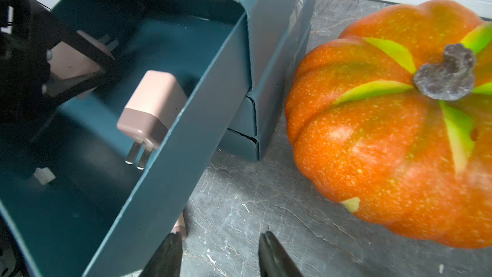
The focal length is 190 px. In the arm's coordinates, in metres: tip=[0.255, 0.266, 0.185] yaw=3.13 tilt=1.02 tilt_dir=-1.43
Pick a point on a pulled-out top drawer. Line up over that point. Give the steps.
Pulled-out top drawer: at (188, 143)
Where the gripper would land: (252, 250)
Offset right in the image ≈ -0.015 m
Offset up in the image ≈ 0.044 m
Image right, in the arm's axes = (cos(yaw), sin(yaw)) = (cos(3.13), sin(3.13)) = (-1.000, 0.012)
Image up, in the arm's axes = (-sin(yaw), cos(yaw)) = (-0.012, -1.000)
Move = offset right * image right + offset up * image up = -0.015 * (-1.000, 0.012) + 0.044 * (-0.012, -1.000) = (0.014, -0.044) m
Target = tip + move = (0.255, 0.266) + (0.014, -0.044) = (0.269, 0.222) m
Distance to move = sqrt(0.014^2 + (-0.044)^2) = 0.046 m
Lined up before the move (within 0.02 m)? 0.046 >= 0.02, so no
